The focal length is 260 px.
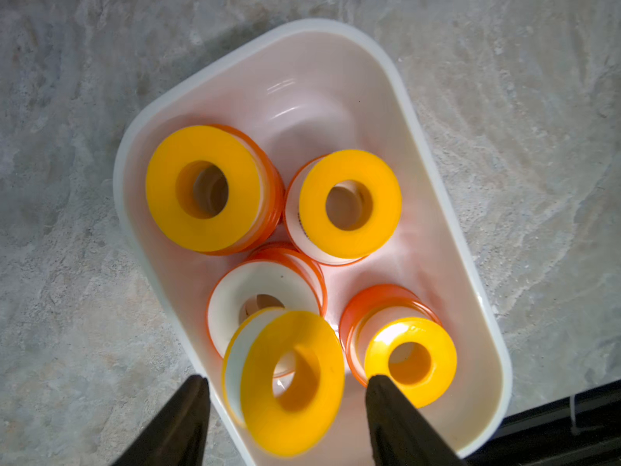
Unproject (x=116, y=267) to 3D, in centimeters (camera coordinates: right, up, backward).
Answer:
(-16.1, -2.7, -20.2)

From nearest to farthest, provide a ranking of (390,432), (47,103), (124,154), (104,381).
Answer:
(390,432) < (124,154) < (47,103) < (104,381)

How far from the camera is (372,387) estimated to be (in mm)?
91

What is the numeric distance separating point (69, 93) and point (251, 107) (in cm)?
15.1

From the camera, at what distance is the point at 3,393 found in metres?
0.21

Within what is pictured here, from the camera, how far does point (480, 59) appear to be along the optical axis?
202 millimetres

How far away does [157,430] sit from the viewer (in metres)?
0.06

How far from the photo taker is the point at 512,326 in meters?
0.22

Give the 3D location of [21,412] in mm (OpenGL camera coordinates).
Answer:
(-262, -152, -210)

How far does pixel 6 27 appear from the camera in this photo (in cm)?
18.0

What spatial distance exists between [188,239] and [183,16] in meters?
0.17

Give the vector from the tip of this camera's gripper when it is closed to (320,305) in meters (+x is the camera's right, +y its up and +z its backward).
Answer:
(0.014, 0.011, -0.063)

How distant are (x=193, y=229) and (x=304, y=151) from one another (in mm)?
102

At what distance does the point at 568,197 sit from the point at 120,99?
0.34 meters

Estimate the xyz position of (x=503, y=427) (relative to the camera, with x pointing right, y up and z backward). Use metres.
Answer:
(0.167, -0.159, -0.239)

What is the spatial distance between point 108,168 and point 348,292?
0.21m

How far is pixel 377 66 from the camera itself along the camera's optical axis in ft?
0.46

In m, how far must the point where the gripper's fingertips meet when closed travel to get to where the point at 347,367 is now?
0.14

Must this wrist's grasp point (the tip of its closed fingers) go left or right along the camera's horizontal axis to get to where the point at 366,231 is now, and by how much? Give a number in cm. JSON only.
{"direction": "right", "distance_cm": 4.0}

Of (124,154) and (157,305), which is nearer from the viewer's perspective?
(124,154)

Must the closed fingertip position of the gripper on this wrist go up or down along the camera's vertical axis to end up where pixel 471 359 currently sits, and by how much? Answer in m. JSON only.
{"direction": "down", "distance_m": 0.027}

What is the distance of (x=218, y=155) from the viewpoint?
0.417 feet

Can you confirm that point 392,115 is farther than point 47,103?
No

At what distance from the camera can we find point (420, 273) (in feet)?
0.67

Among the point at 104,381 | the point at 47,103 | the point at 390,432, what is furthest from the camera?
the point at 104,381

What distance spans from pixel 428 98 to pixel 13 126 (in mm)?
322

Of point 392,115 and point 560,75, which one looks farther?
point 560,75
